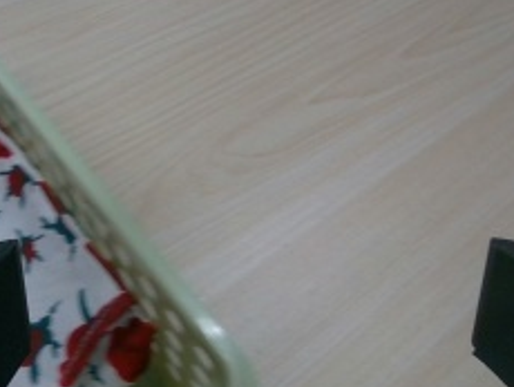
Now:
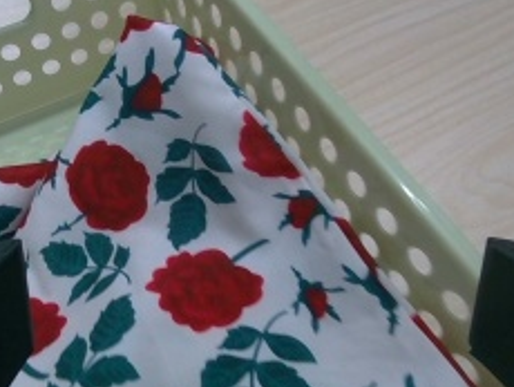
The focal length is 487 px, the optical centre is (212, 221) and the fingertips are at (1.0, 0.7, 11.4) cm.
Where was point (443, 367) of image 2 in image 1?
[103, 277]
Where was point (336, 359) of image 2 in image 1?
[38, 289]
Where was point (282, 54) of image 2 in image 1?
out of view
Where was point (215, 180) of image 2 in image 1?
out of view
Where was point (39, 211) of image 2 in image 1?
out of view
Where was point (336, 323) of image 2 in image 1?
[39, 263]
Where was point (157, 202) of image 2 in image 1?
out of view
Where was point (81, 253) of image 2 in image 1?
out of view
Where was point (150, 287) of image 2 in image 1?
out of view
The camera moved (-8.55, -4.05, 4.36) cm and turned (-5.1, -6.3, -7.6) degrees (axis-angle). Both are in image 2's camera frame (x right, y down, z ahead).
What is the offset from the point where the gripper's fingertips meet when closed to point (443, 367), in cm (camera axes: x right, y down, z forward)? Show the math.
Match in image 1: (103, 277)
Lens distortion: small
With the camera's turn undone = (103, 277) rotated by (5.1, 6.3, 7.6) degrees = (155, 222)
Parallax in x = 155 - 443 = -288 px
Pixels from centre = 155 - 212 = -57 px
Depth = (focal length * move right - pixels from centre * move ahead) / parallax = (487 * (-8.55) - (-57) * 4.36) / (-288) = (-4163.85 - (-248.52)) / (-288) = -3915.33 / (-288) = 13.6 cm
Right of the camera = (x - centre x) * depth / focal length = (443 - 212) * 13.6 / 487 = 6.5 cm
Down from the camera = (y - centre y) * depth / focal length = (367 - 221) * 13.6 / 487 = 4.1 cm
Offset = (right, down, depth) - fingertips = (6.5, 4.1, 13.6) - (1.0, 0.7, 11.4) = (5.5, 3.4, 2.2) cm
Between the fingers? no
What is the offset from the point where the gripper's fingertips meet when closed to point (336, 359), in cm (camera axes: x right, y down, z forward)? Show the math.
Match in image 1: (38, 289)
Lens distortion: small
With the camera's turn undone = (38, 289) rotated by (5.1, 6.3, 7.6) degrees = (93, 225)
Parallax in x = 93 - 336 = -243 px
Pixels from centre = 93 - 212 = -119 px
Depth = (focal length * move right - pixels from centre * move ahead) / parallax = (487 * (-8.55) - (-119) * 4.36) / (-243) = (-4163.85 - (-518.84)) / (-243) = -3645.01 / (-243) = 15.0 cm
Right of the camera = (x - centre x) * depth / focal length = (336 - 212) * 15.0 / 487 = 3.8 cm
Down from the camera = (y - centre y) * depth / focal length = (359 - 221) * 15.0 / 487 = 4.3 cm
Offset = (right, down, depth) - fingertips = (3.8, 4.3, 15.0) - (1.0, 0.7, 11.4) = (2.8, 3.6, 3.6) cm
Between the fingers? no
